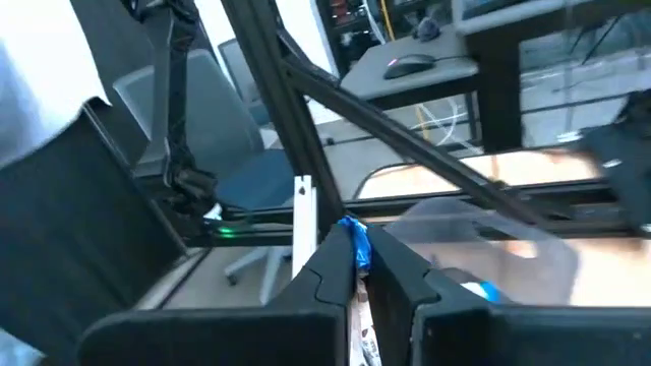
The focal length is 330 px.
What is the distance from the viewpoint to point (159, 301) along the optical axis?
184.7 centimetres

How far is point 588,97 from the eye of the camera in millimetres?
2275

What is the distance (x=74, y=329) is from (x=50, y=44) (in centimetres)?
141.1

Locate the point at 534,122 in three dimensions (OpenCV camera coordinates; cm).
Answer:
(139.5, -41.5, 224.6)

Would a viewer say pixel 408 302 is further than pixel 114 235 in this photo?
No

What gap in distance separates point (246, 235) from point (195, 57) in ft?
4.135

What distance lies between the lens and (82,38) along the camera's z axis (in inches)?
63.65

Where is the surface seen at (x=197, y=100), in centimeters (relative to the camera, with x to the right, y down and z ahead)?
(-60.6, -37.4, 148.4)

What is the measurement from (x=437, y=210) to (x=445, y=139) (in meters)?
2.202

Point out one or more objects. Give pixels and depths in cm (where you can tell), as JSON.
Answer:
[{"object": "clear tub", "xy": [488, 236]}, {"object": "blue-and-white candy packet", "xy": [361, 248], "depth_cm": 9.2}]

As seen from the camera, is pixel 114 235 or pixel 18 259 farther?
pixel 114 235

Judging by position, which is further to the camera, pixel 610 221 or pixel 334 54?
pixel 334 54

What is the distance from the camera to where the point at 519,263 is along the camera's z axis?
0.281 metres

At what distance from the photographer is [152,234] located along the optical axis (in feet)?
6.457

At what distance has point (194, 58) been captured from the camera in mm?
1470

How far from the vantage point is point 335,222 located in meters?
0.412

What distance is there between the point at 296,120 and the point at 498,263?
24.5 centimetres

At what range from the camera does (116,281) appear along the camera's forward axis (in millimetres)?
1813
